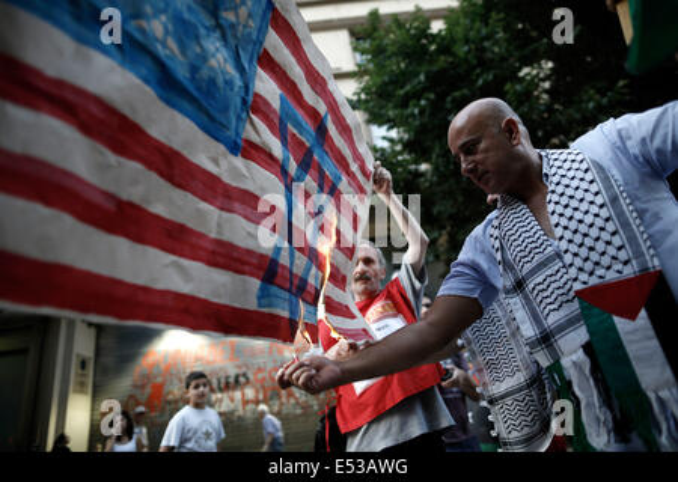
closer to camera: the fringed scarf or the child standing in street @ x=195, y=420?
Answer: fringed scarf
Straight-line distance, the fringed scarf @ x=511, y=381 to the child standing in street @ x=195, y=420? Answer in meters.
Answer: 2.09
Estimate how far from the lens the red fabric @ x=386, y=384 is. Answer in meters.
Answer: 1.66
